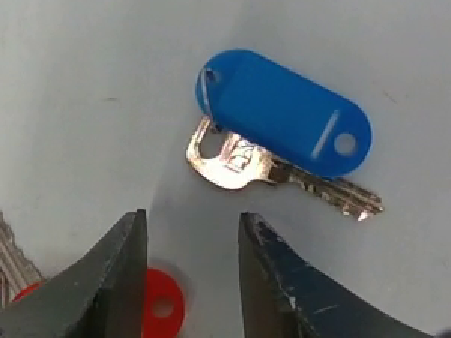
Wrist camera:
[request] If the items were listed from top to bottom as they appear in the image, would the blue tag at [254, 96] come before the silver key at [241, 164]?
[reply] yes
[request] If someone viewed this photo upside down, would the blue tag at [254, 96] look lower than the silver key at [241, 164] to them?
[reply] yes
